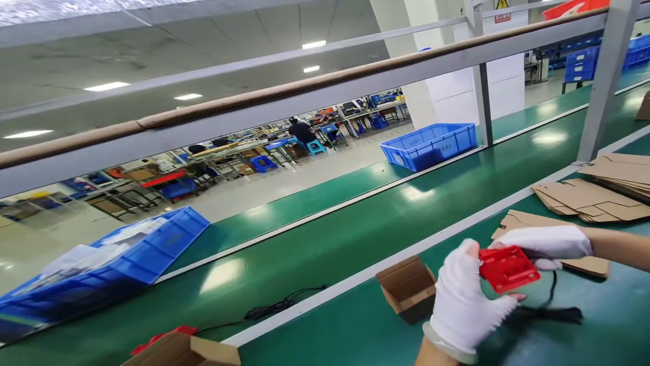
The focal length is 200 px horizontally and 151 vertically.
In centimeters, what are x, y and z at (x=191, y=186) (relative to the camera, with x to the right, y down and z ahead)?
(-439.6, 9.7, 910.8)

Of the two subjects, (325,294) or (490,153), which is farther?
(490,153)

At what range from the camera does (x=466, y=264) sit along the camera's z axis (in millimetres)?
225

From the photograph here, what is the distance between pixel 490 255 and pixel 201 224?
61.29 inches

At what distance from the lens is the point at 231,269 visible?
92.0 cm

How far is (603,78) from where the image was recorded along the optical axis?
0.923ft

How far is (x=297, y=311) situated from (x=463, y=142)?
1105 millimetres

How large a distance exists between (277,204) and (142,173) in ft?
30.340

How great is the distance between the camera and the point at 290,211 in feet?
4.027

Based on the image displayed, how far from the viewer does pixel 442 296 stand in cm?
24.1

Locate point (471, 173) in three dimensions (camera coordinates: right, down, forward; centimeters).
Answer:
(81.3, -6.2, 92.6)

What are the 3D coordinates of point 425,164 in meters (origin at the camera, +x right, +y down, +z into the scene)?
(0.504, -0.122, 0.917)

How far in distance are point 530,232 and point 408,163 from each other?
0.769 metres

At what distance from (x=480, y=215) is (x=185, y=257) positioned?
1289mm

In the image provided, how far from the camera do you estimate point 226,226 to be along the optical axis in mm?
1378

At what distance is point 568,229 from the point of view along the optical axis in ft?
0.574

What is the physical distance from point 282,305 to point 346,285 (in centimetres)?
18.0

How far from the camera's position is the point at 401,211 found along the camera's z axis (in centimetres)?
72.0

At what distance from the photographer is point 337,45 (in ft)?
2.000
